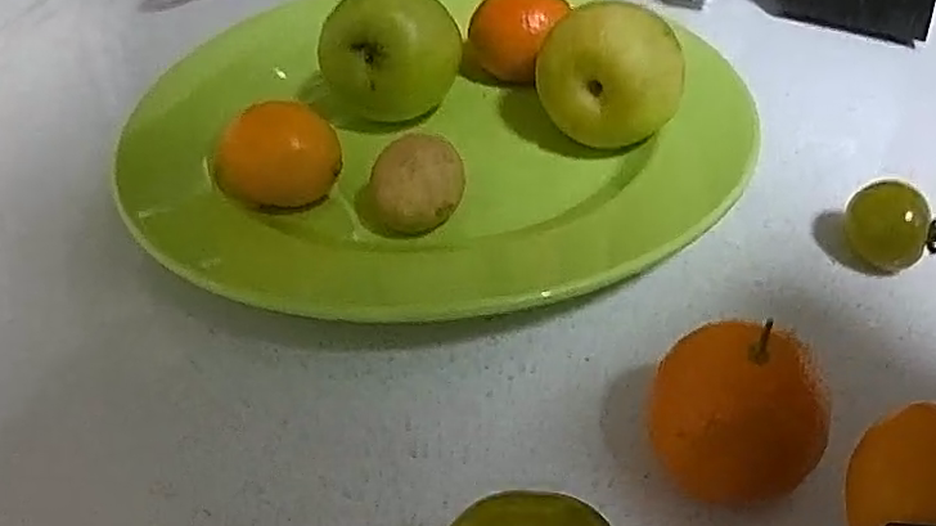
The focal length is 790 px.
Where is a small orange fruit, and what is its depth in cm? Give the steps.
Position in the image: (741, 405)
Opposite edges: (647, 412), (828, 412)
Size in pixels = 828 - 647 = 181 px
Real size ≈ 3.9 cm
Depth = focal length × real size / size in pixels = 790 × 3.9 / 181 = 17.0 cm
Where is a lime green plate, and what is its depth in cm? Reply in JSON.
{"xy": [554, 220], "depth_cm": 23.3}
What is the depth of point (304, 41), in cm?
30.4
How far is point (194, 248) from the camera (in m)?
0.20
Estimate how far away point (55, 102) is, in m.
0.31
